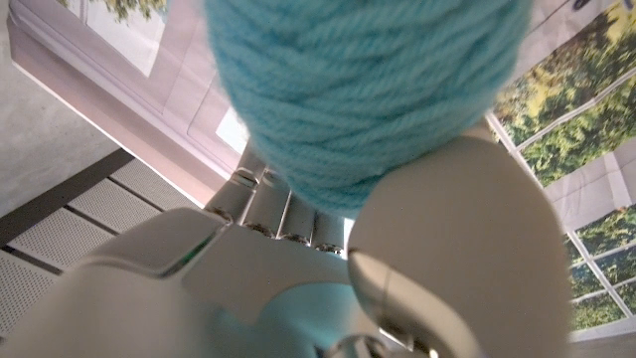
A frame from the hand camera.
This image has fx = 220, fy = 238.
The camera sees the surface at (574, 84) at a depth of 35.1cm.
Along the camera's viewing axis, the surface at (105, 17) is 39.6cm out.
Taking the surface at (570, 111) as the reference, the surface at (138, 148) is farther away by 16.8cm.
